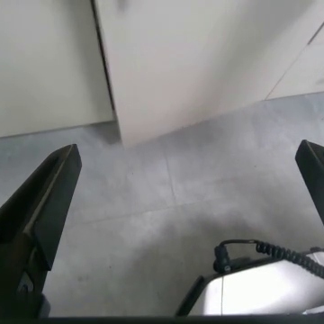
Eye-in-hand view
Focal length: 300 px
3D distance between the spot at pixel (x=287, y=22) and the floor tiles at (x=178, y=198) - 45.4 cm
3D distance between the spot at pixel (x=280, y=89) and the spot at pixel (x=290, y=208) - 31.1 cm
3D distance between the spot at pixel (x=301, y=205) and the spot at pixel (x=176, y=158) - 35.8 cm
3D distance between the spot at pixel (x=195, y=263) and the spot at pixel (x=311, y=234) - 31.8 cm
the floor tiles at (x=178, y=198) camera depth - 75.1 cm
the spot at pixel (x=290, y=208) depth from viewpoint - 77.0 cm
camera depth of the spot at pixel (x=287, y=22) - 47.4 cm
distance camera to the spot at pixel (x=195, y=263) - 71.2 cm
